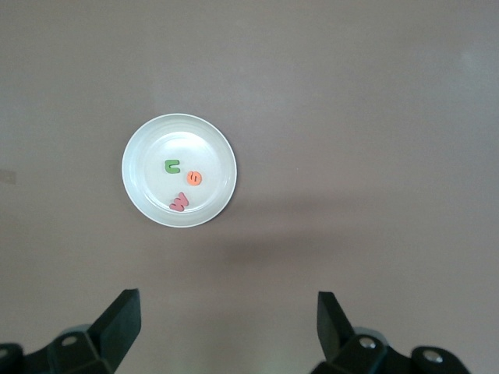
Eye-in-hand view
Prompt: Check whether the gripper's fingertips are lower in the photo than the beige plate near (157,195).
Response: yes

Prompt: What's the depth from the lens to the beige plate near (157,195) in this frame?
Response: approximately 54.4cm

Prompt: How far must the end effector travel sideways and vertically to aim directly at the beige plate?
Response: 15.6cm to the left, 0.3cm up

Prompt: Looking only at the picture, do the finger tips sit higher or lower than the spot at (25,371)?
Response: higher

